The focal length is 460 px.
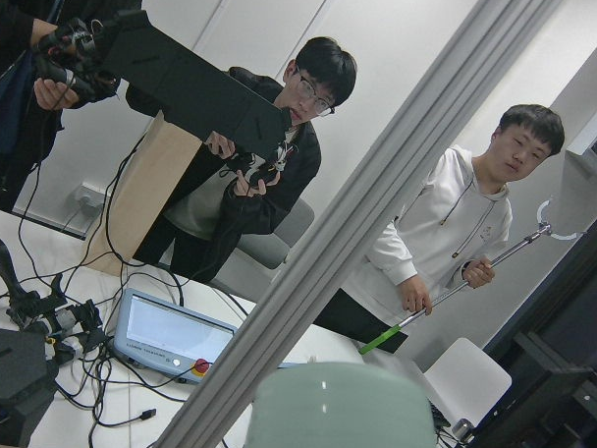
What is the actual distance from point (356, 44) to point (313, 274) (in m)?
2.204

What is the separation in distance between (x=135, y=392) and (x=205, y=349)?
0.206 m

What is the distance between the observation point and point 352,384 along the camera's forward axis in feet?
0.433

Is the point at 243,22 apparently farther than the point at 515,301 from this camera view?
No

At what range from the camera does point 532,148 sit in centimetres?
142.5

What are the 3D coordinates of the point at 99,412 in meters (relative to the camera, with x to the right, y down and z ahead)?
(-0.326, 0.308, 0.747)

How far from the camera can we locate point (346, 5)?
7.596 feet

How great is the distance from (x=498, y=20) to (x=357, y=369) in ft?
1.358

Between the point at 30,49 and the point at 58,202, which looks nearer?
the point at 30,49

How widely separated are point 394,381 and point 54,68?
112.3 cm

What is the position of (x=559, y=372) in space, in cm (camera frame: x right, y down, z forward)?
(51.8, 29.6, 90.2)

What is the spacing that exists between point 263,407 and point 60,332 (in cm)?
76.2

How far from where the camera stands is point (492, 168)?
5.058 feet

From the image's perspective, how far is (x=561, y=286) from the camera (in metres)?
2.810

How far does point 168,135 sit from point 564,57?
2101mm

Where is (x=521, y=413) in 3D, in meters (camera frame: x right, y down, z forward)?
(0.455, 0.386, 0.926)

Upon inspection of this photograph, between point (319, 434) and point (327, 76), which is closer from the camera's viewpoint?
point (319, 434)

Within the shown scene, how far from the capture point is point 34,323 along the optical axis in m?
0.714

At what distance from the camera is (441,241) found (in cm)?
160.9

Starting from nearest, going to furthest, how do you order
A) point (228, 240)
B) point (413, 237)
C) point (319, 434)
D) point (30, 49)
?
1. point (319, 434)
2. point (30, 49)
3. point (228, 240)
4. point (413, 237)

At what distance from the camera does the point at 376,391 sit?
0.432 feet

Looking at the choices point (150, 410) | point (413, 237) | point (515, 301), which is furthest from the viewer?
point (515, 301)

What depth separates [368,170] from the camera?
468mm
